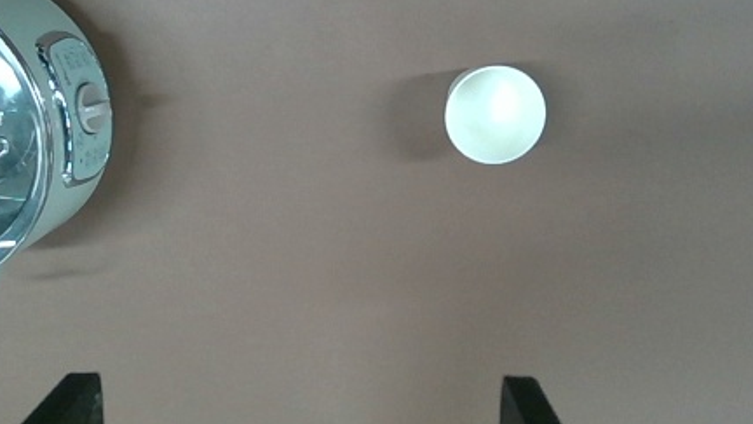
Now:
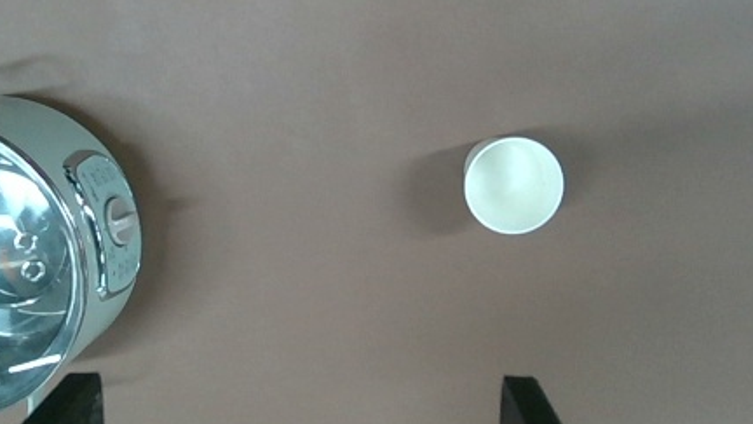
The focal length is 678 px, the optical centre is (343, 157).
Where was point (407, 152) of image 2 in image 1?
[391, 72]
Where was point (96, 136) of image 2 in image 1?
[73, 20]
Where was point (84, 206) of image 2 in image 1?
[56, 91]
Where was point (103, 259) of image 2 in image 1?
[71, 146]
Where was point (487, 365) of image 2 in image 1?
[452, 295]
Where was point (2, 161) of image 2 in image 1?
out of view
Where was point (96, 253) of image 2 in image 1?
[64, 140]
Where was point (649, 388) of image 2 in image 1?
[600, 330]
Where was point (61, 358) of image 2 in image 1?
[20, 240]
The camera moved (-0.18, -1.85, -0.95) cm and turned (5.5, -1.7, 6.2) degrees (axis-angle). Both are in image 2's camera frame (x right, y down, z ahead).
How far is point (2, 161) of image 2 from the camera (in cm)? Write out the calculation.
Match in image 1: out of view, so can't triangulate
Depth by eye ~ 53.0 cm
